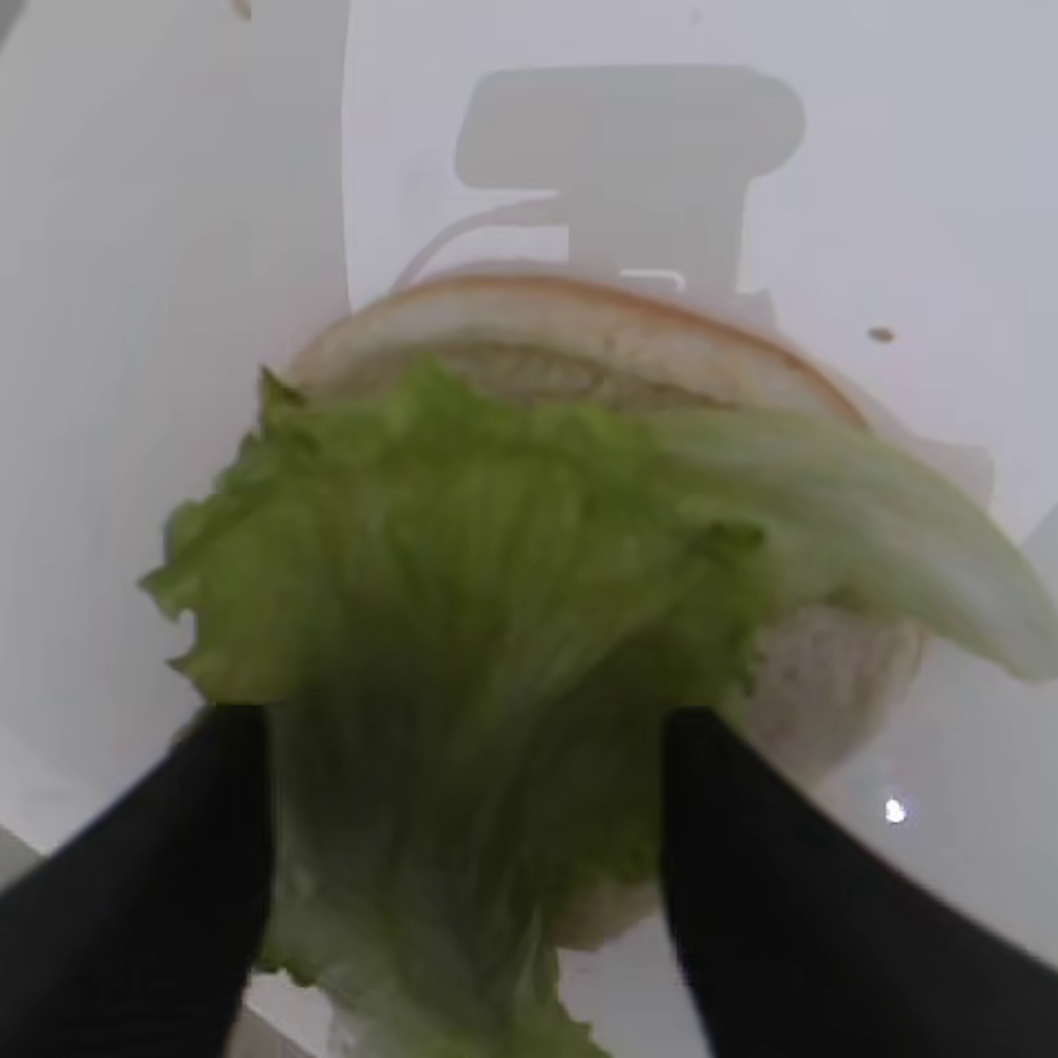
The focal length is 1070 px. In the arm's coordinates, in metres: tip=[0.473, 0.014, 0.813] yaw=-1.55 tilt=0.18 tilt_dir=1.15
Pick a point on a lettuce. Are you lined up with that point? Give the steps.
Lettuce: at (470, 594)
Where the gripper would land: (467, 793)
Offset right in the image ≈ 0.001 m
Offset up in the image ≈ 0.026 m
Image right, in the arm's axes = (cos(yaw), sin(yaw)) = (cos(-1.55), sin(-1.55)) = (0.021, -1.000)
Image up, in the arm's axes = (-sin(yaw), cos(yaw)) = (1.000, 0.021)
Move = offset right * image right + offset up * image up = 0.001 * (0.021, -1.000) + 0.026 * (1.000, 0.021) = (0.026, 0.000) m
Target = tip + move = (0.473, 0.014) + (0.026, 0.000) = (0.499, 0.014) m
Length of the move = sqrt(0.026^2 + 0.000^2) = 0.026 m
Lined up (within 0.02 m)? 0.026 >= 0.02, so no
